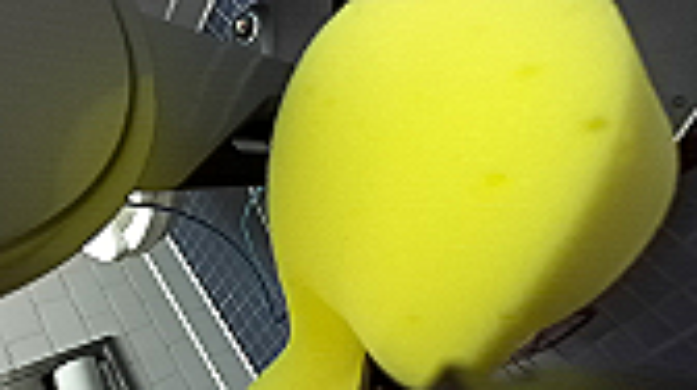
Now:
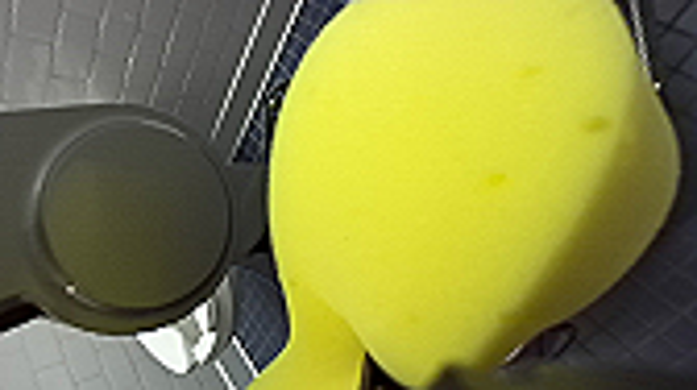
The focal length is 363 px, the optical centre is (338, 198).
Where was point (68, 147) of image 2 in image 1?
out of view
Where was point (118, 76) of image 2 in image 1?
out of view
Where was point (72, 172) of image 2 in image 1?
out of view
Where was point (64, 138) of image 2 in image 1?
out of view
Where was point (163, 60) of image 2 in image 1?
out of view
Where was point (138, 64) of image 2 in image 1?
out of view
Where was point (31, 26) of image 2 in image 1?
out of view
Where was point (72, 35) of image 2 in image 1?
out of view
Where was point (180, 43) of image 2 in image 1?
out of view
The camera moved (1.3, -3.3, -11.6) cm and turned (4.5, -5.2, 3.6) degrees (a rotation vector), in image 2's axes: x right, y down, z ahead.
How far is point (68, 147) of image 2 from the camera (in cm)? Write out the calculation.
Same point in image 1: out of view, so can't triangulate
Depth by eye ≈ 18.5 cm
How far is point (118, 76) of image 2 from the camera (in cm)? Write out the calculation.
Same point in image 1: out of view, so can't triangulate
Depth by eye ≈ 109.3 cm
